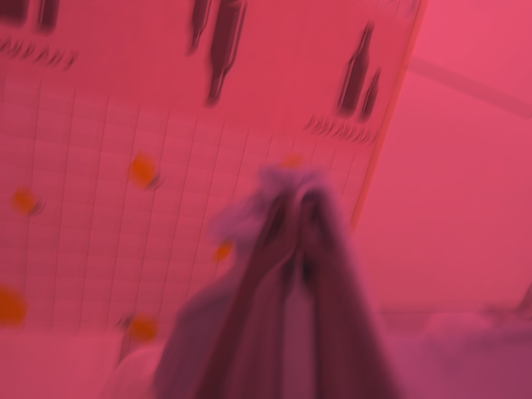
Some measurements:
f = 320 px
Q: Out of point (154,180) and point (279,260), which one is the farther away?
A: Point (154,180)
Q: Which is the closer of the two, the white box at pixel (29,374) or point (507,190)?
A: The white box at pixel (29,374)
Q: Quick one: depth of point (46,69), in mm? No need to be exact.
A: 495 mm
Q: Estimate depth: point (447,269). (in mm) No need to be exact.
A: 1175 mm
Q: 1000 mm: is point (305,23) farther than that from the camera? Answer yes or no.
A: No
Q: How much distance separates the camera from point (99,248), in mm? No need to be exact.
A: 623 mm
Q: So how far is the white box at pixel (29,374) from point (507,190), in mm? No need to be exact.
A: 1469 mm
